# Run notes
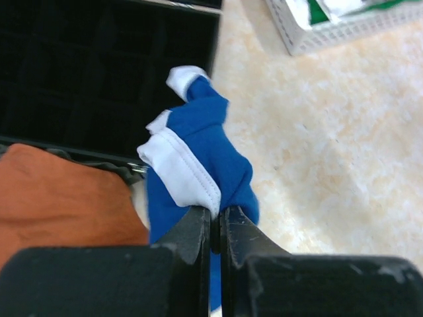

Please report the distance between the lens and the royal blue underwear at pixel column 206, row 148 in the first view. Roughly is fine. 13 centimetres
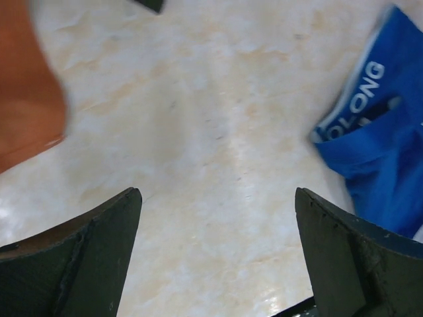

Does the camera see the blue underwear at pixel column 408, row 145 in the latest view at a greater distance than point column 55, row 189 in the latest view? yep
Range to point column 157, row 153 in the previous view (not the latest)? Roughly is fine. 13 centimetres
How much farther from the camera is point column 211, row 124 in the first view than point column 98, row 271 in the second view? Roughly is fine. 5 centimetres
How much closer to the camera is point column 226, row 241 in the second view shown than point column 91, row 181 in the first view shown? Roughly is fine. 9 centimetres
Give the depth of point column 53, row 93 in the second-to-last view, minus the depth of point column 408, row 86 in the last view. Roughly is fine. 9 centimetres
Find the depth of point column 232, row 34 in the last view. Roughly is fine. 25 centimetres
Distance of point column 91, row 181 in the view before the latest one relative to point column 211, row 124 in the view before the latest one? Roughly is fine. 26 centimetres
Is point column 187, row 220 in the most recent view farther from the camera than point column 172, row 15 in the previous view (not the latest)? nope
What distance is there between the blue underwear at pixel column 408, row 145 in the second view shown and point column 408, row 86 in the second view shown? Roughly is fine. 6 centimetres
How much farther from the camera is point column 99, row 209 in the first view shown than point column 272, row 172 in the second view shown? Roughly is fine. 9 centimetres
